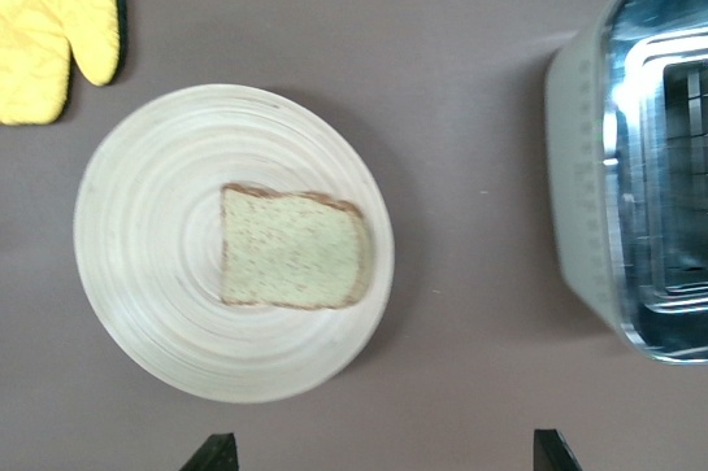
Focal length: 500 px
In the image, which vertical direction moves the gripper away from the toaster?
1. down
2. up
1
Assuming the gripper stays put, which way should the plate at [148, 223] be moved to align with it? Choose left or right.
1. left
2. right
2
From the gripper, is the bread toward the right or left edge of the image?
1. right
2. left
2
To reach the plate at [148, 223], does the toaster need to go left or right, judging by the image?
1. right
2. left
2
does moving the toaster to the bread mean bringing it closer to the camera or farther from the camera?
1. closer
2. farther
2
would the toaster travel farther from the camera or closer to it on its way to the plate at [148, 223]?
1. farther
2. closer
1
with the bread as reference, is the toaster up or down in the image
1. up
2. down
1
